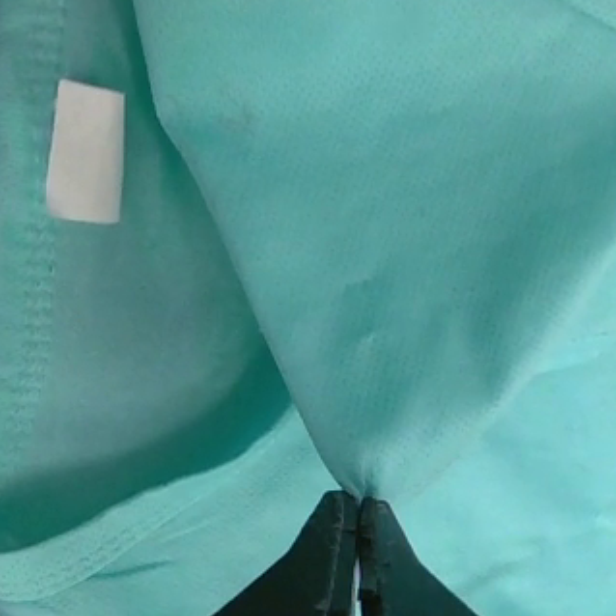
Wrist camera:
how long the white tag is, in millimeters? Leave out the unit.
26
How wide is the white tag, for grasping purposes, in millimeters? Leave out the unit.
14
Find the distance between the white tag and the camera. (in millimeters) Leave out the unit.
150
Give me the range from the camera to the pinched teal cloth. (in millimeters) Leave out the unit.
168
